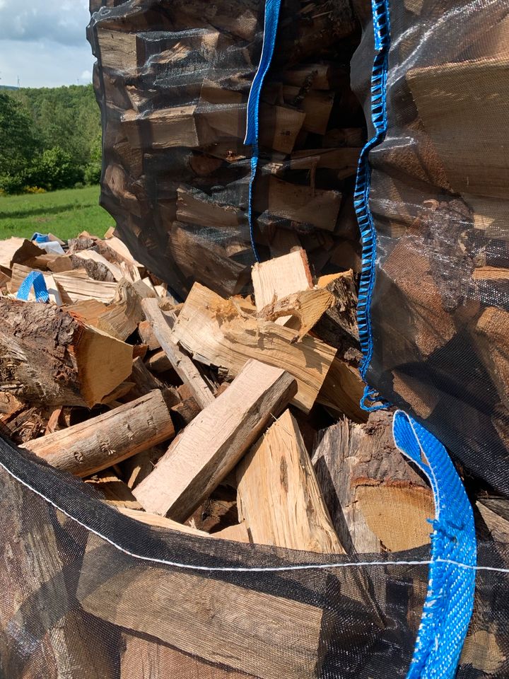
dist the wooden plank piece at (215, 441) to the firewood log at (249, 341) (metres)?
Around 0.20 m, point to point.

Between pixel (461, 135) and the firewood log at (249, 341), what's closest to the camera?
The closer one is pixel (461, 135).

Can you see whether the wooden plank piece at (215, 441) or pixel (222, 279) is farther from the camera?
Probably pixel (222, 279).

What's the depth of pixel (6, 523) in this frame (metres)?
The camera is 1.06 m from pixel (6, 523).

How far off is pixel (246, 209) from whoever took this picture (metres)?
It's 1.57 m away.

Q: distance between pixel (461, 135) and pixel (6, 523) (metres)?
roughly 0.72 m

